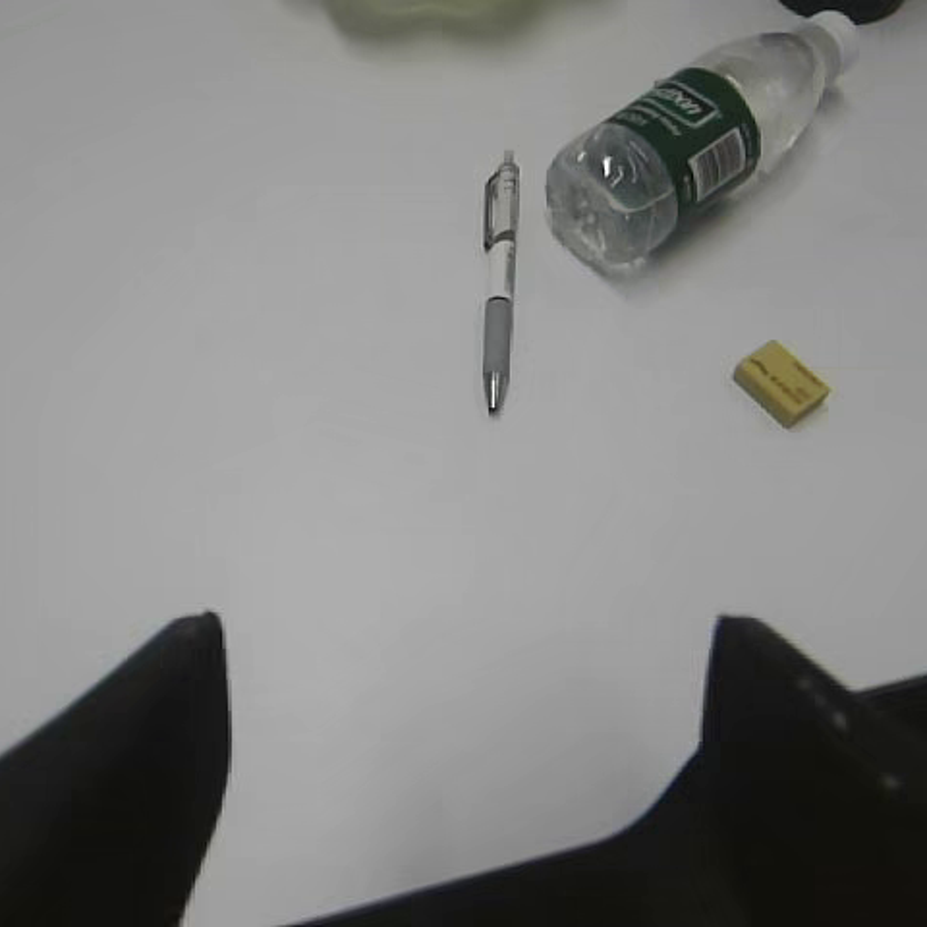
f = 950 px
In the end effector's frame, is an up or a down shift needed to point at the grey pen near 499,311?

Down

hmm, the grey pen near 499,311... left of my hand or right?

Right

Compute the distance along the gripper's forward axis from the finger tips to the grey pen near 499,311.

0.302 metres

